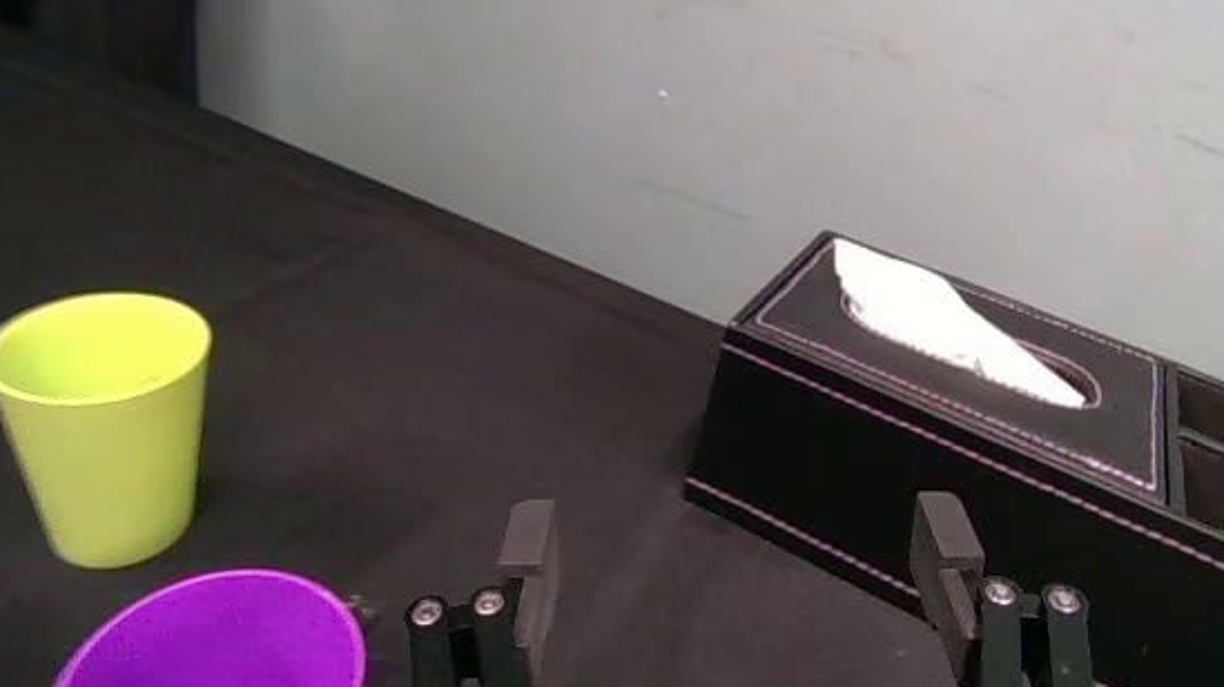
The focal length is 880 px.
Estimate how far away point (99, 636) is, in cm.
20.4
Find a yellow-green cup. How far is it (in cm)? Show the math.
Pixel: (94, 378)
Opposite edges: (73, 297), (173, 543)
Size in the image = √((173 - 73)² + (543 - 297)²) = 266 px
True size ≈ 9.6 cm
Depth = focal length × true size / size in the image = 880 × 9.6 / 266 = 31.8 cm
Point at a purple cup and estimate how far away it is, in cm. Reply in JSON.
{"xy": [232, 668], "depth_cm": 23.5}
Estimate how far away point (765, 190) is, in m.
0.776
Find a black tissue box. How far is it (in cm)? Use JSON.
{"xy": [1140, 500], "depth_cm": 30.2}
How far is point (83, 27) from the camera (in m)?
0.893
